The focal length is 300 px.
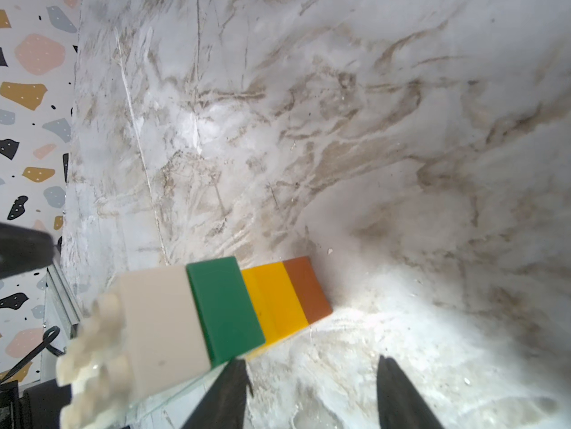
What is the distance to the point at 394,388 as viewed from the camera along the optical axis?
0.078 m

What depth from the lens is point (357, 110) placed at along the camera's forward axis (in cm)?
14.3

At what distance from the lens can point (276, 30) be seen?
180 millimetres

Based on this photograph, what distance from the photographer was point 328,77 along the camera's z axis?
0.154 metres

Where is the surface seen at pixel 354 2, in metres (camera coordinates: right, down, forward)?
(0.034, -0.097, 0.142)

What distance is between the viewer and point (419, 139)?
4.82 inches

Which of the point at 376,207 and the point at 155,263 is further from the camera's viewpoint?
the point at 155,263

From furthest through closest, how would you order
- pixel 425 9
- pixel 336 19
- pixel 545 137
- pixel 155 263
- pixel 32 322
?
pixel 32 322 > pixel 155 263 > pixel 336 19 > pixel 425 9 > pixel 545 137

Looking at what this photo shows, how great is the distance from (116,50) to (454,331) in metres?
0.419

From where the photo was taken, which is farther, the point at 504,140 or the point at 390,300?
the point at 390,300

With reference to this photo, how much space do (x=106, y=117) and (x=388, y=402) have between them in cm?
42.0

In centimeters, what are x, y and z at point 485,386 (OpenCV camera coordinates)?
(7.5, 6.0, 10.9)

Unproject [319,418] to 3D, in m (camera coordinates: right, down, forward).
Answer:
(0.019, 0.102, 0.166)

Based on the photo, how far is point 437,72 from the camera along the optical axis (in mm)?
116

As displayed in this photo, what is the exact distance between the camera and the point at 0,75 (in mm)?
488

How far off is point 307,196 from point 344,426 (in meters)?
0.111

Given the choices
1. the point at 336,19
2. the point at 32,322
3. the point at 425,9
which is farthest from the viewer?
the point at 32,322

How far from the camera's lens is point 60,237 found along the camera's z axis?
614 millimetres

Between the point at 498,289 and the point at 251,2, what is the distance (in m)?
0.205

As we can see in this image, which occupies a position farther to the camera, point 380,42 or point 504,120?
point 380,42

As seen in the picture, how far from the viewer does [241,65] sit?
0.670ft

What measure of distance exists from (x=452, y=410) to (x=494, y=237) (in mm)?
66

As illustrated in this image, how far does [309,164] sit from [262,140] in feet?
0.138
